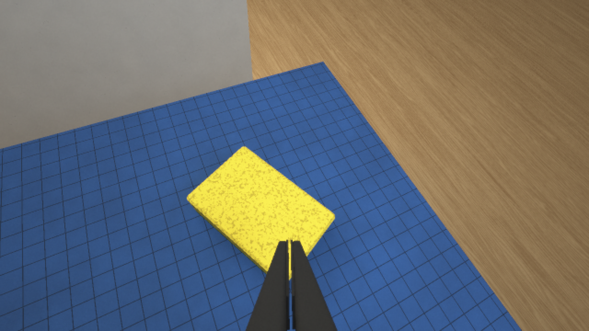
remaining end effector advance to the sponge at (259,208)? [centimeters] about 7.3 cm
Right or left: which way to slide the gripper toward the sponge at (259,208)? left
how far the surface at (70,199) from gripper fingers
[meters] about 0.221 m
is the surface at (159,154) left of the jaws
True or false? true
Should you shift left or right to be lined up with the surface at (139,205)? left
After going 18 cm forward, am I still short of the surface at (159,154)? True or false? false
